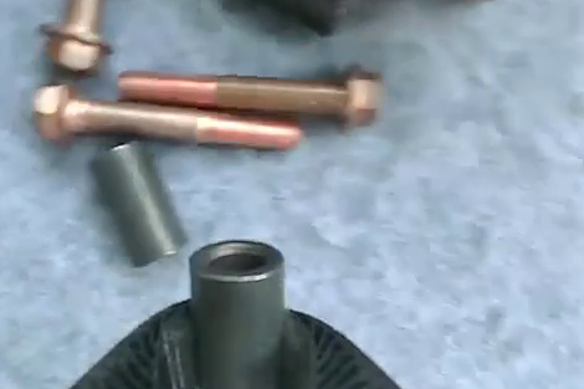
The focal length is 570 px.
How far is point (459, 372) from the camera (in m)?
0.196
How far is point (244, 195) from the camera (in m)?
0.185
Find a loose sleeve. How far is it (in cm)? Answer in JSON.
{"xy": [138, 201], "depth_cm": 16.8}
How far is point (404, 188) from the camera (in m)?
0.188
